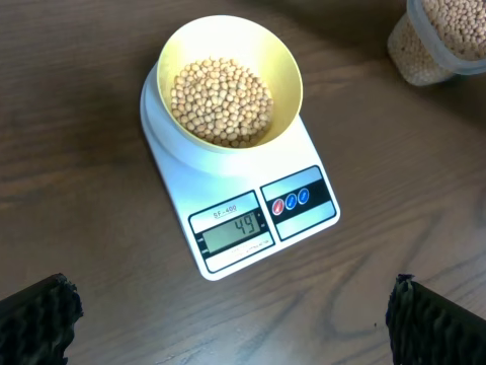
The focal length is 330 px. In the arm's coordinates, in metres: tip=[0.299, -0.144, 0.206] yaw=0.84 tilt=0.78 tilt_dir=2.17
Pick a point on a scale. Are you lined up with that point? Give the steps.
Scale: pixel (188, 188)
Where the gripper would land if lowered vertically: (180, 288)
Offset right in the picture ≈ 0.002 m
Offset up in the picture ≈ 0.086 m
Picture right, in the arm's axes = (cos(yaw), sin(yaw)) = (cos(0.84), sin(0.84)) = (0.667, 0.745)
Picture up, in the arm's axes = (-sin(yaw), cos(yaw)) = (-0.745, 0.667)
Move = offset right * picture right + offset up * picture up = 0.002 * (0.667, 0.745) + 0.086 * (-0.745, 0.667) = (-0.063, 0.059) m
Target = tip + move = (0.299, -0.144) + (-0.063, 0.059) = (0.236, -0.085) m
Distance to move = sqrt((-0.063)^2 + 0.059^2) = 0.086 m
Lined up (within 0.02 m)? 0.086 >= 0.02, so no
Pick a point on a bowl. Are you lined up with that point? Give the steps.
Bowl: pixel (290, 75)
Where the gripper would land if lowered vertically: (180, 288)
Offset right in the picture ≈ 0.080 m
Offset up in the picture ≈ 0.178 m
Picture right, in the arm's axes = (cos(yaw), sin(yaw)) = (cos(0.84), sin(0.84)) = (0.667, 0.745)
Picture up, in the arm's axes = (-sin(yaw), cos(yaw)) = (-0.745, 0.667)
Move = offset right * picture right + offset up * picture up = 0.080 * (0.667, 0.745) + 0.178 * (-0.745, 0.667) = (-0.079, 0.178) m
Target = tip + move = (0.299, -0.144) + (-0.079, 0.178) = (0.220, 0.034) m
Distance to move = sqrt((-0.079)^2 + 0.178^2) = 0.195 m
Lined up (within 0.02 m)? 0.195 >= 0.02, so no
